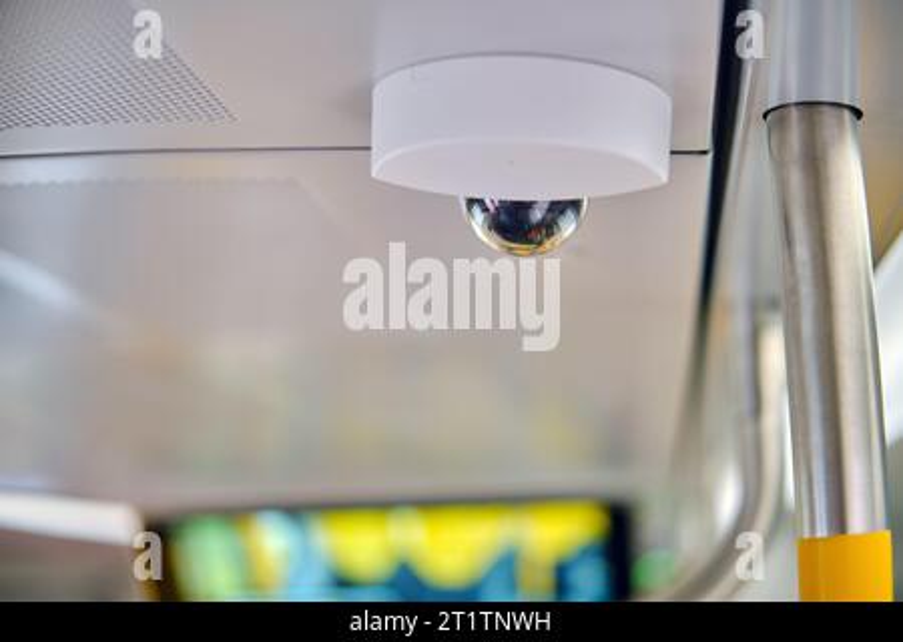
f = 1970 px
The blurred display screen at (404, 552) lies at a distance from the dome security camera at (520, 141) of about 144 cm.
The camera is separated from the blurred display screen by 218 cm.
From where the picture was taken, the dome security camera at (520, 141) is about 78 cm away.
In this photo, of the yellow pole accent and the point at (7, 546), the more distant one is the point at (7, 546).
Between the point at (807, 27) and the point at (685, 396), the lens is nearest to the point at (807, 27).
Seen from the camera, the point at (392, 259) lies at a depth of 126 cm.
